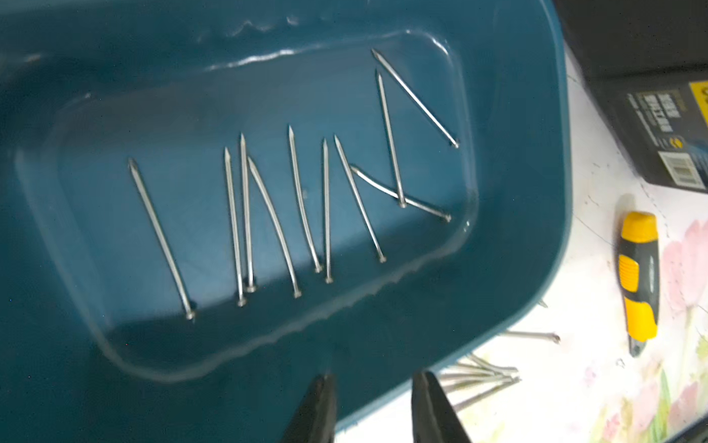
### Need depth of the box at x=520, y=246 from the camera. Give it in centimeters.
About 19.3 cm

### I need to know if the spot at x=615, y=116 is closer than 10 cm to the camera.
No

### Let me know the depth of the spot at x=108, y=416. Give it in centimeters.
About 15.2 cm

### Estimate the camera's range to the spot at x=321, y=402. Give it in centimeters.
About 8.4 cm

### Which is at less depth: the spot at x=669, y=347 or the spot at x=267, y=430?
The spot at x=267, y=430

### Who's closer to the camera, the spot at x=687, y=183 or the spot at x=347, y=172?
The spot at x=347, y=172

